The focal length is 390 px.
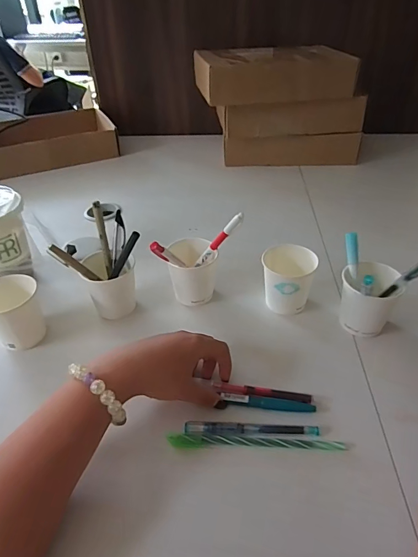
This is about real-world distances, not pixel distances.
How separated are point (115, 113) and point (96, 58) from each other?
13.0cm

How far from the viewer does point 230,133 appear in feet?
2.696

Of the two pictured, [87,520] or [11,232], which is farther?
[11,232]

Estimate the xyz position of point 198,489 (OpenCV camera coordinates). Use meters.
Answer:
(-0.010, 0.191, 0.351)

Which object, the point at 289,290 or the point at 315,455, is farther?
the point at 289,290

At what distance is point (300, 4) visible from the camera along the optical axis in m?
0.846

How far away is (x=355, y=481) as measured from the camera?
13.42 inches

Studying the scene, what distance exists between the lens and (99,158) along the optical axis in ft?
3.103

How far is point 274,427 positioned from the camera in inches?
14.97

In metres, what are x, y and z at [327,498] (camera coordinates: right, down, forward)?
(0.102, 0.189, 0.333)

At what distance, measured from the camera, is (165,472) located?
35.8cm

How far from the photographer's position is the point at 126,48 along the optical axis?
0.932m

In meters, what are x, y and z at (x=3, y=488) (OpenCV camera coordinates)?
(-0.147, 0.150, 0.278)

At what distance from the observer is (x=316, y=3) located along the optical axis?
83.9cm

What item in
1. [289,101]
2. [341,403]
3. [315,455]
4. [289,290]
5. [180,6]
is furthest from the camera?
[180,6]

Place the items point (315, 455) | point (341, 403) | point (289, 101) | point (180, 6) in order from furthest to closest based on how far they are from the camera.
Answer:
point (180, 6) > point (289, 101) > point (341, 403) > point (315, 455)

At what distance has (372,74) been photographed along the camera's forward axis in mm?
956

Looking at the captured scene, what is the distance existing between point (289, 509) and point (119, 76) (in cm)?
99.0

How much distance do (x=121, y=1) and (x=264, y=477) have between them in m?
0.986

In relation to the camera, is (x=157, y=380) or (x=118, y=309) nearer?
(x=157, y=380)

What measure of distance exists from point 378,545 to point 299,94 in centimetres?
72.9

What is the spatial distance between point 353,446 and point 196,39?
919mm

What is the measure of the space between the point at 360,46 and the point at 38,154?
2.568 ft
